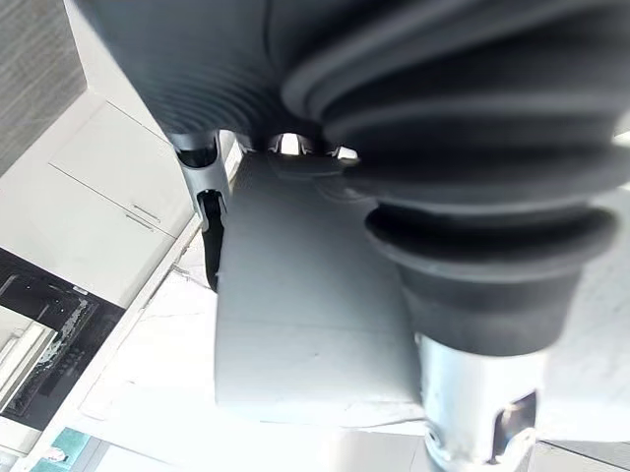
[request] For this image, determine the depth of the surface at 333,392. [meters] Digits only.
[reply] 0.069
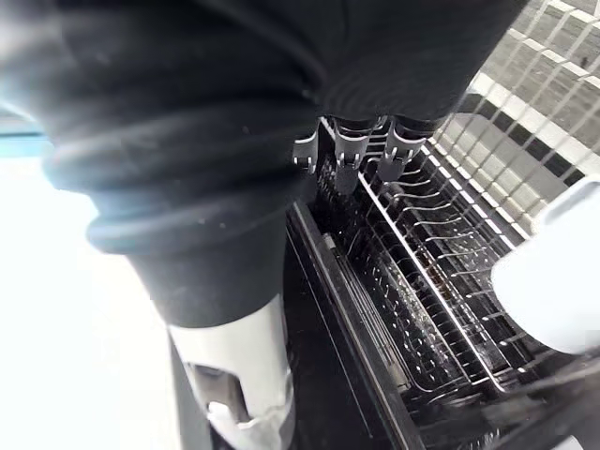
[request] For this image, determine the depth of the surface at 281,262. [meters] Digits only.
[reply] 0.072
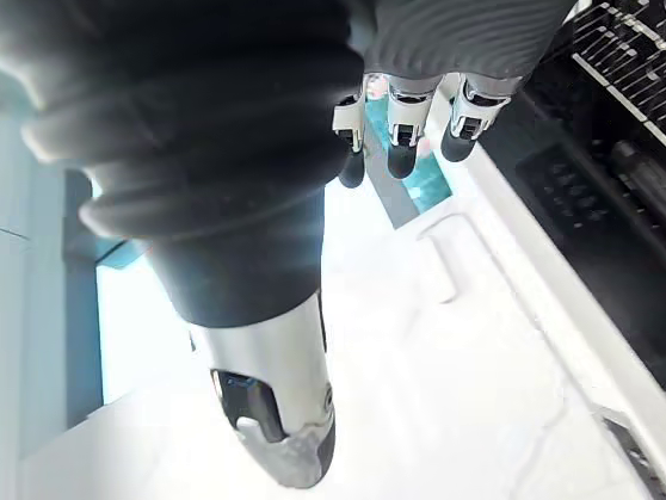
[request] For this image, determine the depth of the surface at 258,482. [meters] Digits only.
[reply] 1.078
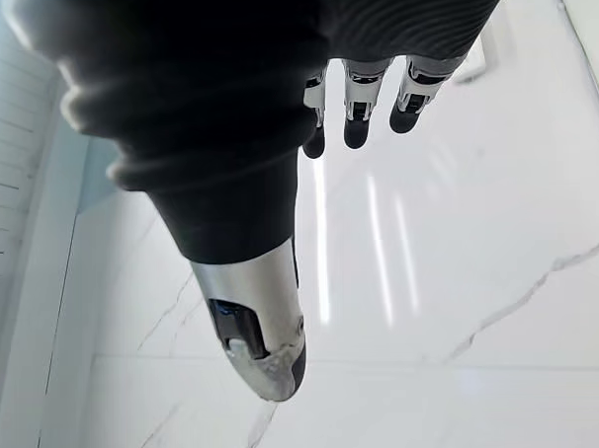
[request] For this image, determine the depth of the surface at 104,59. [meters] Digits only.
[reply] 0.042
